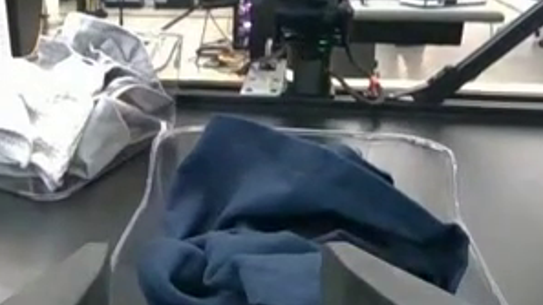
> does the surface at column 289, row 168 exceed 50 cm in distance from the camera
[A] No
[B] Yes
[A] No
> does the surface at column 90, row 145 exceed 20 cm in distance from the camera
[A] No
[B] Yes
[B] Yes
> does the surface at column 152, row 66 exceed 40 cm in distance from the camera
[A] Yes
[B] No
[A] Yes
